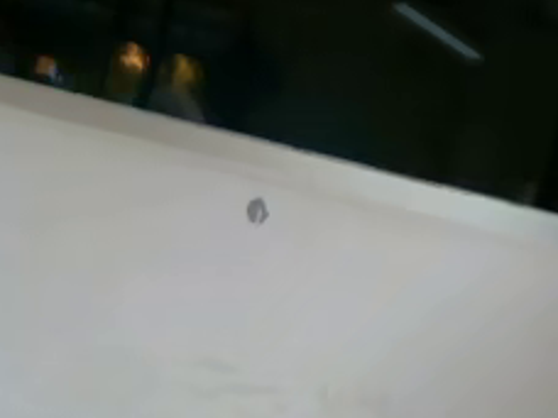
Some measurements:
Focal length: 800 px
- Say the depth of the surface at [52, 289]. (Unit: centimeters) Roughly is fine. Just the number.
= 63
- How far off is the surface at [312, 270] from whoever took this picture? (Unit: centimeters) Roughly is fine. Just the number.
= 64
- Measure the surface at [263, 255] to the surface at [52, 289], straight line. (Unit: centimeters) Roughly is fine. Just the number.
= 17
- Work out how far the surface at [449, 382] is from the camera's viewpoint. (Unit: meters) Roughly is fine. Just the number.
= 0.64
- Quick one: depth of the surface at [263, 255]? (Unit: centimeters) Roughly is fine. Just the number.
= 64
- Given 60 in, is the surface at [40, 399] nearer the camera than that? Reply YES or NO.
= YES
